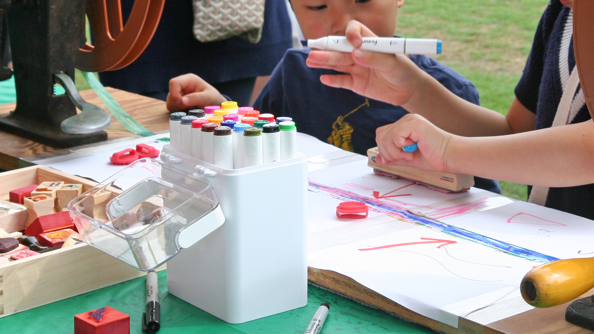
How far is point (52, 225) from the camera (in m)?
1.010
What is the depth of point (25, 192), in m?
1.124
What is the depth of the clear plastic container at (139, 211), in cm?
87.1
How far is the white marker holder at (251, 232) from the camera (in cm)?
86.8
